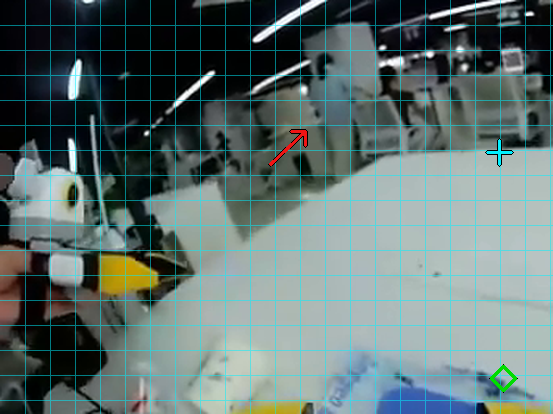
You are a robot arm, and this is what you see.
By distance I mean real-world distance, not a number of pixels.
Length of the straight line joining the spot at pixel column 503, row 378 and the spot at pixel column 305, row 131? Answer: 453.0 centimeters
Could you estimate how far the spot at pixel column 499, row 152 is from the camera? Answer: 75.3 centimeters
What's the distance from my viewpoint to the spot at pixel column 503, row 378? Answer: 20.5 centimeters
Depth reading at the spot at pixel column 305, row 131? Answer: 457.8 centimeters
